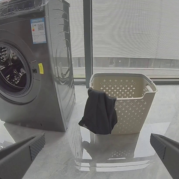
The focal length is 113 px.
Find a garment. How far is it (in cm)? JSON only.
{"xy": [99, 112], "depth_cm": 55.5}
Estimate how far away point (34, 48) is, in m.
0.470
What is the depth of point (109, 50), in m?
1.254
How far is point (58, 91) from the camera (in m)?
0.606
